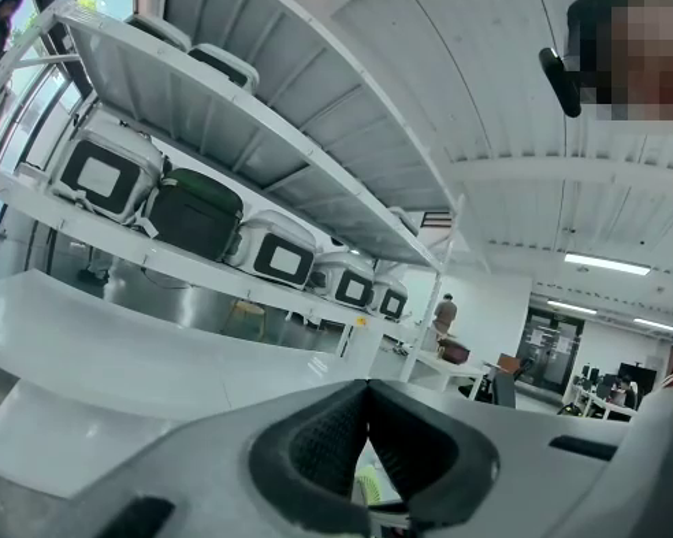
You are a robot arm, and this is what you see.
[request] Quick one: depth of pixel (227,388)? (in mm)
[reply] About 619 mm.
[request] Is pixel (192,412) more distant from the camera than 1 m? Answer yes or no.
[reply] No.
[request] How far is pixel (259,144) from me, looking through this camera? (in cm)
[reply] About 65.5 cm.
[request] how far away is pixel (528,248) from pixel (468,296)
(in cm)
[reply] About 196.3 cm.
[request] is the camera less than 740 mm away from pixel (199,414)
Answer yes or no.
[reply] Yes.
